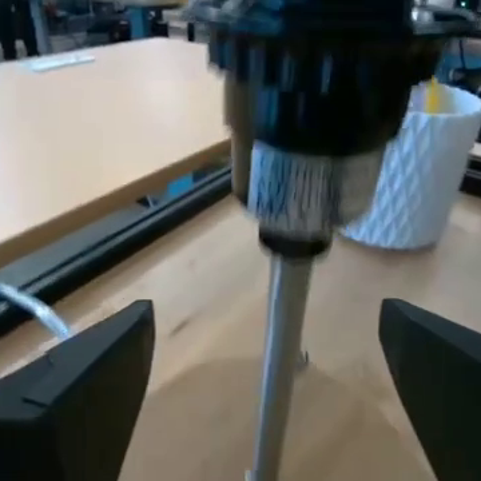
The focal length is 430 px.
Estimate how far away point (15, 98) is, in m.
0.796
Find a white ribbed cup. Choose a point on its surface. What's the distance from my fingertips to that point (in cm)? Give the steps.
Where the fingertips would meet: at (274, 319), depth ~ 11.0 cm
White ribbed cup: at (405, 221), depth ~ 35.3 cm
Ahead = object depth - fingertip depth = 35.3 - 11.0 = 24.3 cm
Right of the fingertips ~ 13.0 cm
Down from the fingertips ~ -3.7 cm
Straight-line distance = sqrt(ahead**2 + right**2 + down**2) = sqrt(24.3**2 + 13.0**2 + (-3.7)**2) = 27.8 cm
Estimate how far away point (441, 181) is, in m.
0.337
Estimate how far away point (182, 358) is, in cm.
27.8
